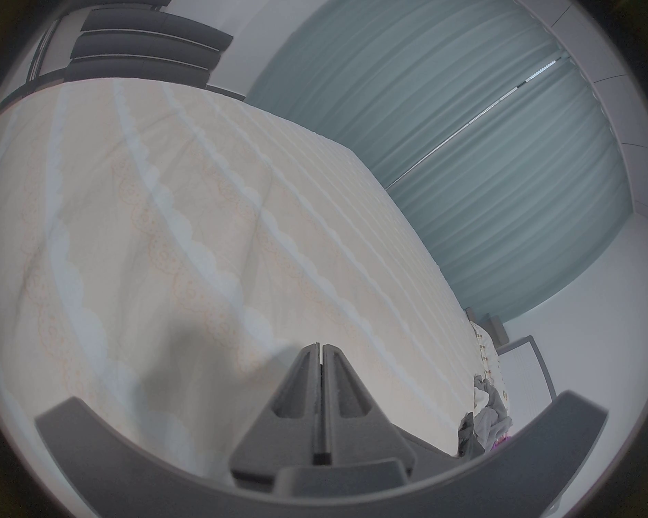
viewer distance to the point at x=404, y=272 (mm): 382
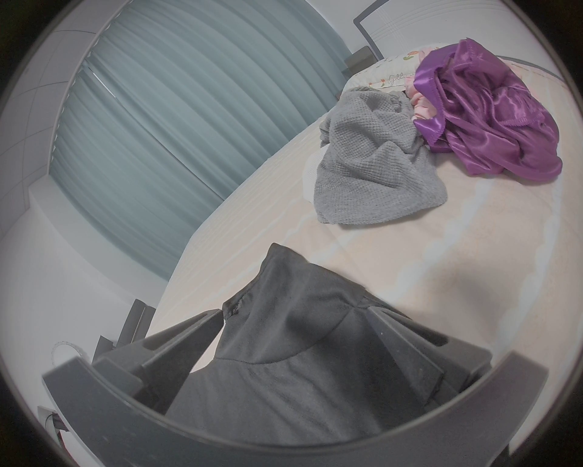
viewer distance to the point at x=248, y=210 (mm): 475
